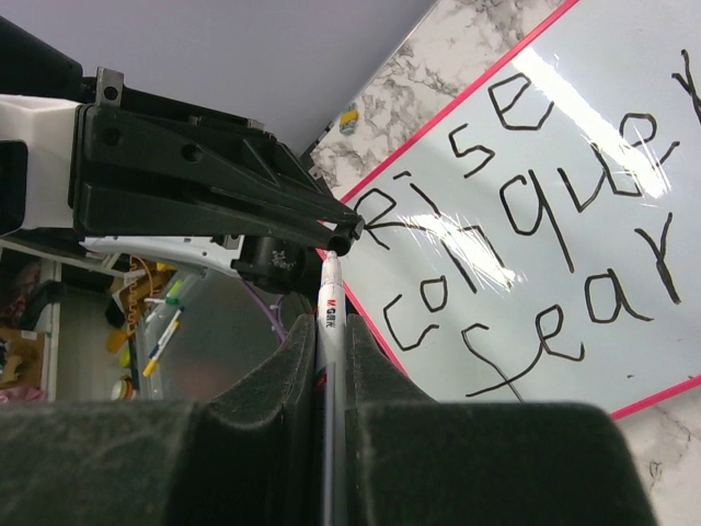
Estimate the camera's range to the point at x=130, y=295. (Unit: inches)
89.5 inches
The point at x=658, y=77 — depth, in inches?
11.4 inches
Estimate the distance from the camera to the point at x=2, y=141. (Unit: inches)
6.9 inches
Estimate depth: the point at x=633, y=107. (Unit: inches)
11.8 inches
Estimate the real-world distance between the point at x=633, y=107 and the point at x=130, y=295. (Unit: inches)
95.5 inches
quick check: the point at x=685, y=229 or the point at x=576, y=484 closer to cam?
The point at x=576, y=484
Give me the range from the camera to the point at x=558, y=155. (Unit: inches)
12.7 inches
